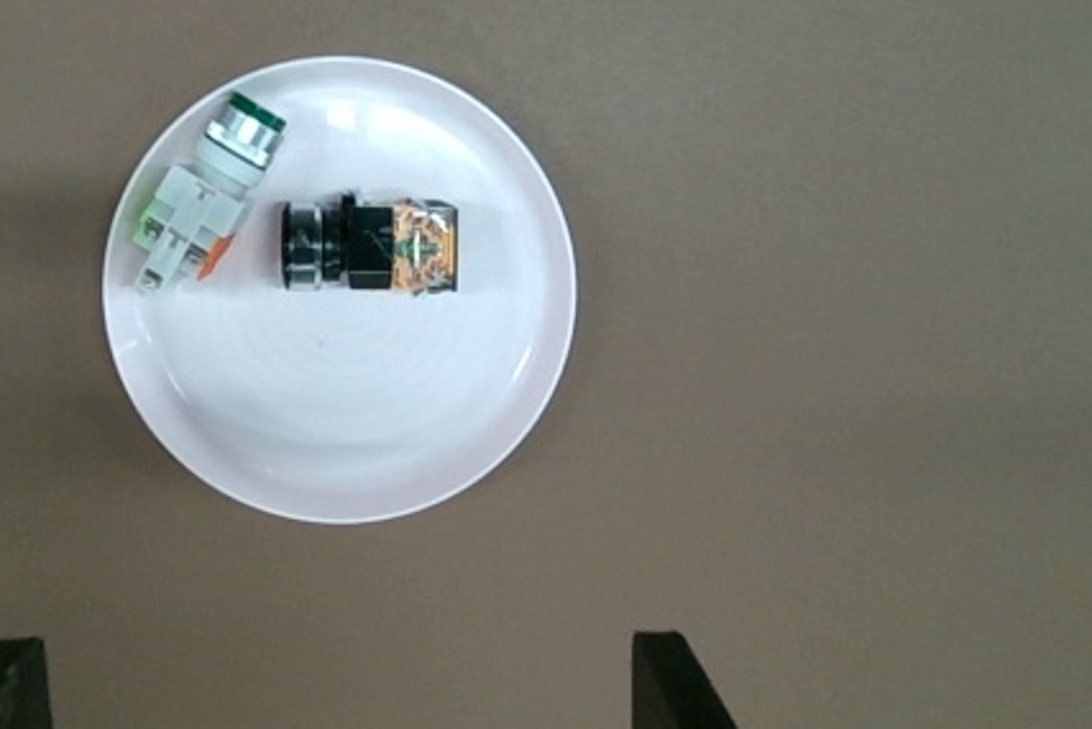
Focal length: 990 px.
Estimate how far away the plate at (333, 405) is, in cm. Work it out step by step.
Actual size ≈ 18.5 cm
Opposite edges: (103, 290), (574, 290)
Size in pixels = 574 - 103 = 471 px
Distance = focal length * actual size / size in pixels = 990 * 18.5 / 471 = 38.9 cm
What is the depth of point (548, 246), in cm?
39.5
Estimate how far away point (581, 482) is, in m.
0.419
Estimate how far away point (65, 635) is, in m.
0.423
